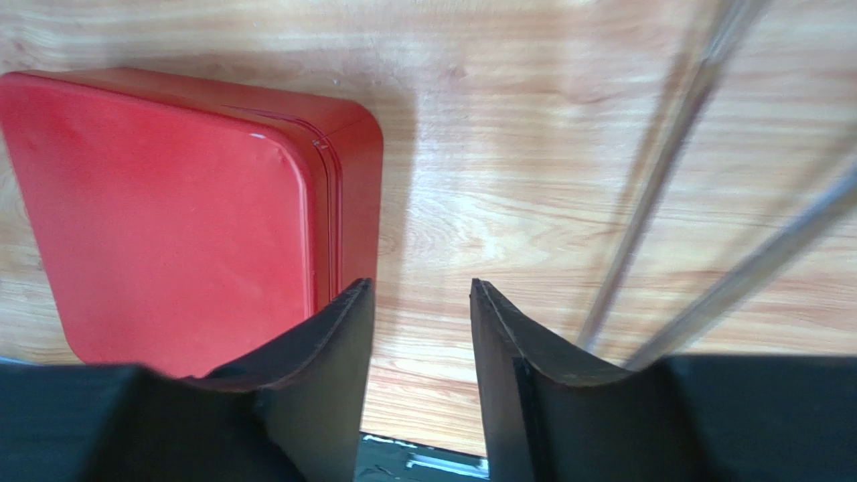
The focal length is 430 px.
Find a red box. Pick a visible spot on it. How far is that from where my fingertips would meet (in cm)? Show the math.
Where the fingertips would meet: pixel (421, 289), depth ≈ 14.9 cm
Red box: pixel (201, 181), depth ≈ 18.8 cm
Ahead = object depth − fingertip depth = 18.8 − 14.9 = 3.9 cm
Right of the fingertips ≈ -9.7 cm
Down from the fingertips ≈ -4.2 cm
Distance = √(ahead² + right² + down²) = √(3.9² + (-9.7)² + (-4.2)²) = 11.3 cm
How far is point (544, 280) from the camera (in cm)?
24.0
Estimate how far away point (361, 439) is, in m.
0.338
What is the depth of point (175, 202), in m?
0.199
